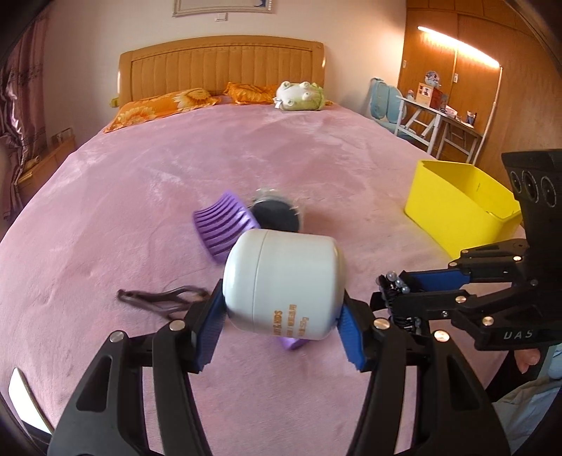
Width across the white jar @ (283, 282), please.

~6 cm

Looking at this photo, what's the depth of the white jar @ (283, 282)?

~9 cm

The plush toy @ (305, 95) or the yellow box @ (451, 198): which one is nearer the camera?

the yellow box

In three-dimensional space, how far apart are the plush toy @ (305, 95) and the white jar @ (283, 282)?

~130 cm

